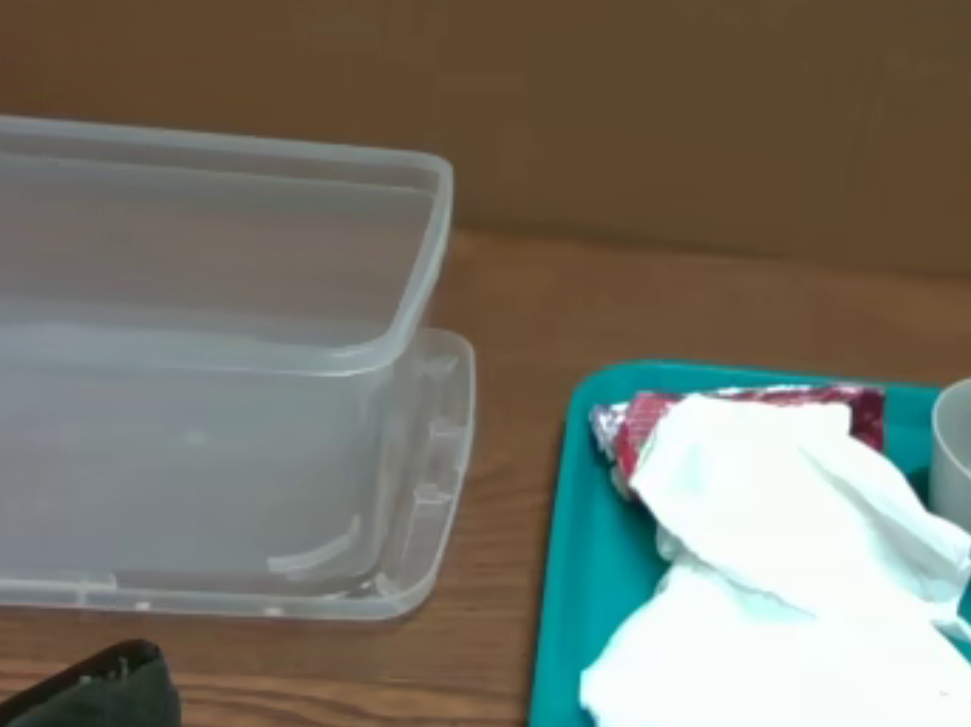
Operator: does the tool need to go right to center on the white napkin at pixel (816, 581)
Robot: Yes
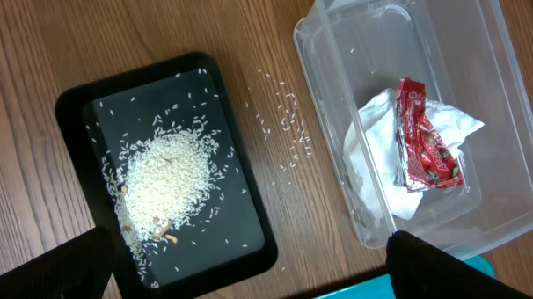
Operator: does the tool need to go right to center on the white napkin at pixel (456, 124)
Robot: Yes
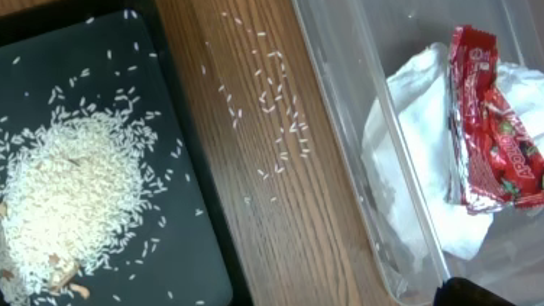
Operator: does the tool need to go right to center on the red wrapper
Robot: Yes
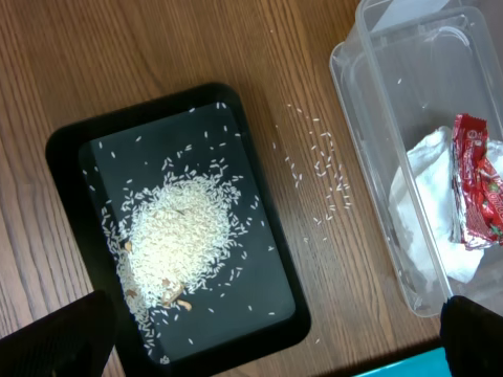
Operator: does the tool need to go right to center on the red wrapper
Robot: Yes
